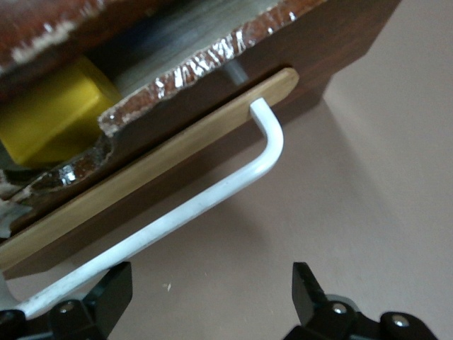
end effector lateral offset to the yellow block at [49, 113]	Left: 59 millimetres
